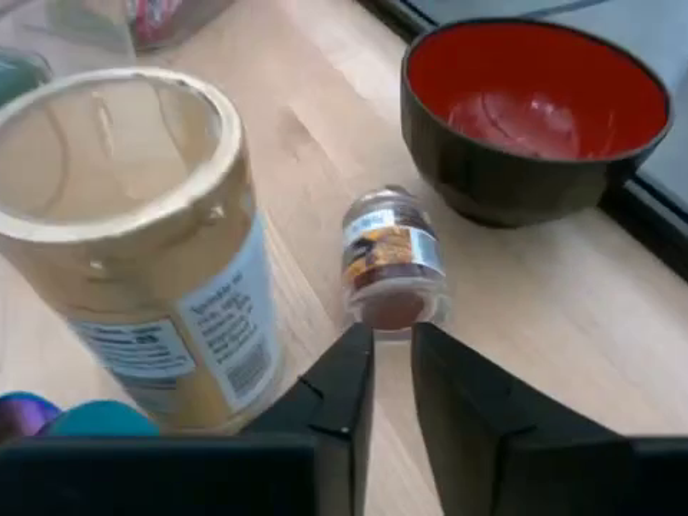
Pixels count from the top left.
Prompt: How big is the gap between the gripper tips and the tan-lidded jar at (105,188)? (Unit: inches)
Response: 3.0in.

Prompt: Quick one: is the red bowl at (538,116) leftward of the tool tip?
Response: no

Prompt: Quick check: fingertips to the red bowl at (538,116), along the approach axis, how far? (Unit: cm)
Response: Looks like 14.4cm.

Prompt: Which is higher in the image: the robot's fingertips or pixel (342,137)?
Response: Pixel (342,137) is higher in the image.

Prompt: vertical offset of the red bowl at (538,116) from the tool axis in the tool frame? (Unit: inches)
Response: Move 1.7in up.

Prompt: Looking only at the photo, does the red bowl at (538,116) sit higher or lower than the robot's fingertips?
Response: In the photo, the red bowl at (538,116) appears higher than the robot's fingertips.

